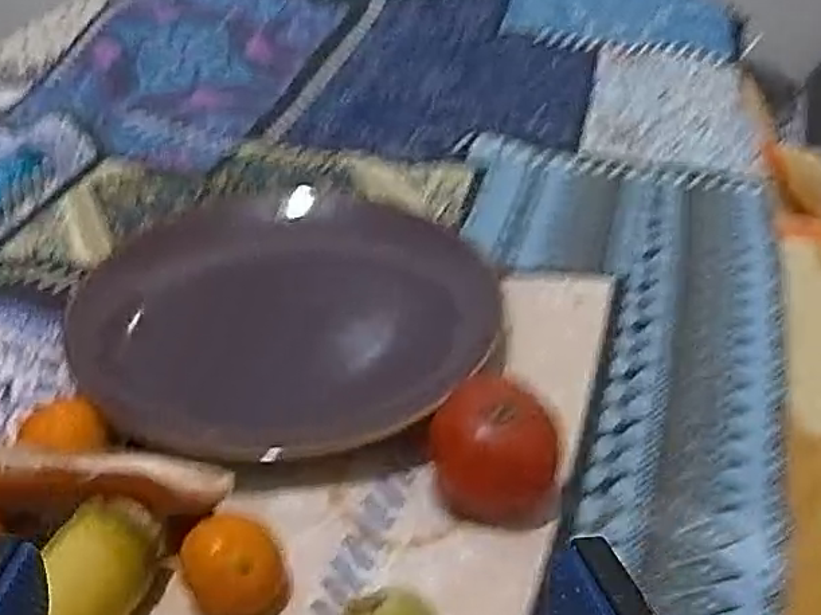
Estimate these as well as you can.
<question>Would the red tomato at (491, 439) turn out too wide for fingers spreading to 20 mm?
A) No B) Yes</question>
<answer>B</answer>
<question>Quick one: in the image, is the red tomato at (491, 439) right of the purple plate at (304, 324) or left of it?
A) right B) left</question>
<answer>A</answer>
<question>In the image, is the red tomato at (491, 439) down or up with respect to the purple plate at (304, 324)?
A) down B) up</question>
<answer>A</answer>
